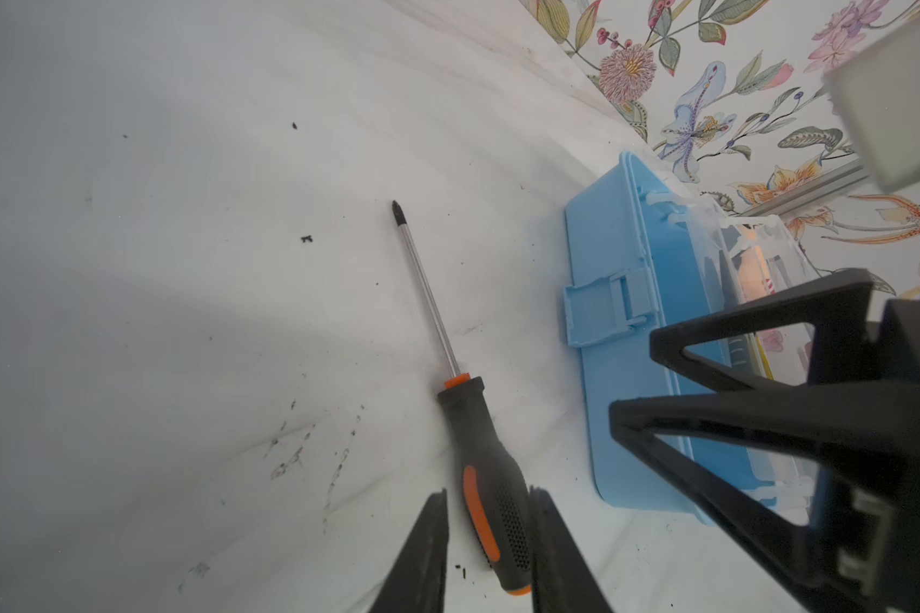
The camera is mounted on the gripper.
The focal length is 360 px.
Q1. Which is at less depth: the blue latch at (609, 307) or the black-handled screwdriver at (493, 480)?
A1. The black-handled screwdriver

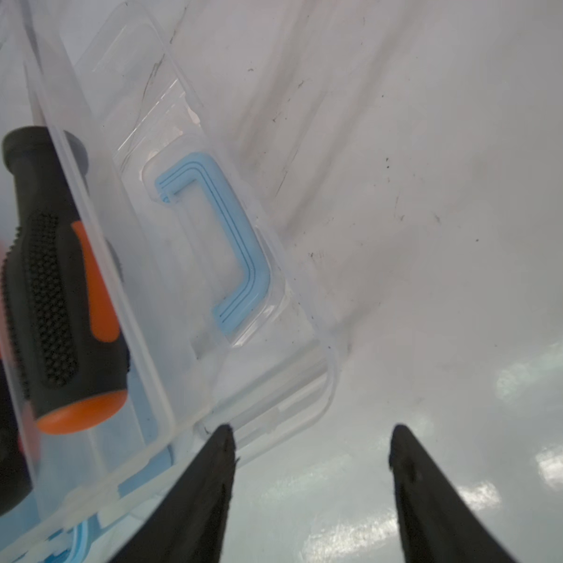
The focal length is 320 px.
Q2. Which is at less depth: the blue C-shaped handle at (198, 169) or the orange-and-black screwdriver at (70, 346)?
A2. The orange-and-black screwdriver

